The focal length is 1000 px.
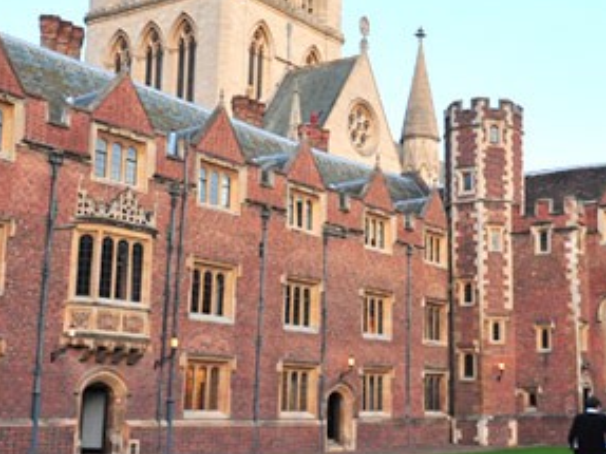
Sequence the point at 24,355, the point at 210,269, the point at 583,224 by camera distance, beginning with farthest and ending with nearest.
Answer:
the point at 583,224
the point at 210,269
the point at 24,355

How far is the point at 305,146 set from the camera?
36.9 m

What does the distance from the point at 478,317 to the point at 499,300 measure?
128 centimetres

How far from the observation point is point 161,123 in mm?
33676

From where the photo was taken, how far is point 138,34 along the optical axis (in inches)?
2668

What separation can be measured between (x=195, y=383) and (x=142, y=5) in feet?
137

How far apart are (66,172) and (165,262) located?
4.14 m

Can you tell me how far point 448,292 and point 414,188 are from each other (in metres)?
5.84

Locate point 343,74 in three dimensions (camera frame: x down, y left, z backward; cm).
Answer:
(-939, -254, -6197)

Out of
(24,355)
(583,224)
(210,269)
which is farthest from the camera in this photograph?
(583,224)

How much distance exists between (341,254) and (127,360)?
10.9m

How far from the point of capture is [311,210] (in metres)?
36.8

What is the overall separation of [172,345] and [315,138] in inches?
720

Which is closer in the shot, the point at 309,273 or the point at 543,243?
the point at 309,273

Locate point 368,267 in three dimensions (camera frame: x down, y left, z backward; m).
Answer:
(1.57, -2.60, -39.18)

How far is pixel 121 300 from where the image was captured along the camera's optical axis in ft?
95.8

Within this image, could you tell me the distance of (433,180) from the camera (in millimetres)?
63705

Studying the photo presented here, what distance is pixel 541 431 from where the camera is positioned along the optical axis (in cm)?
4223

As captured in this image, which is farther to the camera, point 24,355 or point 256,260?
point 256,260

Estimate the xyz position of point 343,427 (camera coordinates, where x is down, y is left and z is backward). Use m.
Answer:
(7.54, -1.55, -37.71)

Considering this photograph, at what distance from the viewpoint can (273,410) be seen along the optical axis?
33.9 m

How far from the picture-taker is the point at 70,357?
91.6 ft
